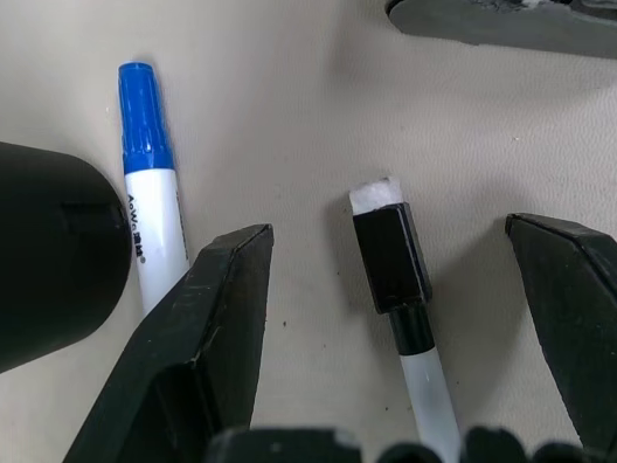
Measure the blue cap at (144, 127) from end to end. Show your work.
True span ≈ 2.9 cm
Endpoints: (139, 63), (148, 168)
Apparent span = √((148 - 139)² + (168 - 63)²) = 105 px
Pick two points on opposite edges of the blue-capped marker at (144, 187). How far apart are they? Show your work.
True span ≈ 1.3 cm
Endpoints: (126, 190), (176, 182)
Apparent span = √((176 - 126)² + (190 - 182)²) = 51 px
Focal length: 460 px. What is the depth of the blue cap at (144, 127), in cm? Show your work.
Distance = focal length × true span / apparent span = 460 × 2.9 / 105 = 12.7 cm
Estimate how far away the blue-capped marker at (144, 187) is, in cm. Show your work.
Distance = focal length × true span / apparent span = 460 × 1.3 / 51 = 11.7 cm
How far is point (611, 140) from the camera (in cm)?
10.0
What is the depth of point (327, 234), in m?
0.12
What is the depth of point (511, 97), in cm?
10.5
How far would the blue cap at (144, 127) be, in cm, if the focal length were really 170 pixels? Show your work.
Distance = focal length × true span / apparent span = 170 × 2.9 / 105 = 4.7 cm
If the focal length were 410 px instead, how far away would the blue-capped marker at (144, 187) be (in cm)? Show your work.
Distance = focal length × true span / apparent span = 410 × 1.3 / 51 = 10.5 cm
